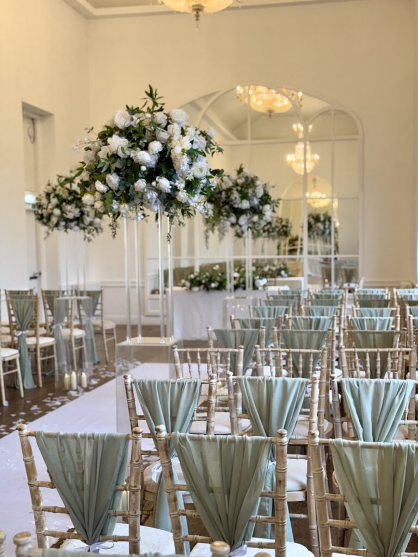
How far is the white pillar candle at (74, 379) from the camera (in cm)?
728.9
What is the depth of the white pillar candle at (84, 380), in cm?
741.0
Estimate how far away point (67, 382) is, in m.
7.30
